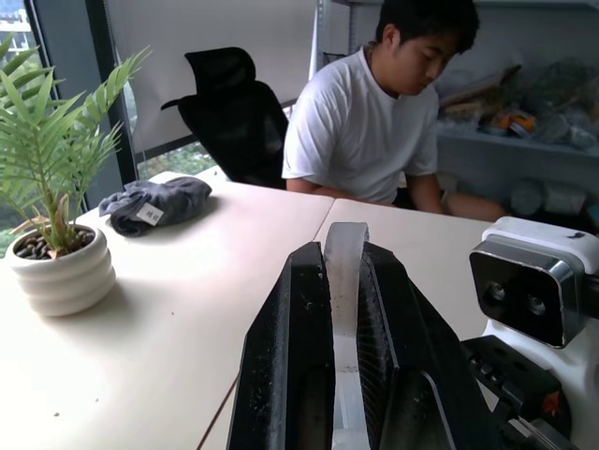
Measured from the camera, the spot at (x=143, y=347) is 37 centimetres away.
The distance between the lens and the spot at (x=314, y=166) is 92 centimetres.
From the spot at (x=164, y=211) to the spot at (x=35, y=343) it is 24 centimetres.
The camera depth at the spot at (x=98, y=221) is 58 centimetres.
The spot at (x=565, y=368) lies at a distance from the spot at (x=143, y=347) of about 35 centimetres.
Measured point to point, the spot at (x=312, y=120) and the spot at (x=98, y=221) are 54 centimetres apart.
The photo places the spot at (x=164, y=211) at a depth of 56 centimetres.
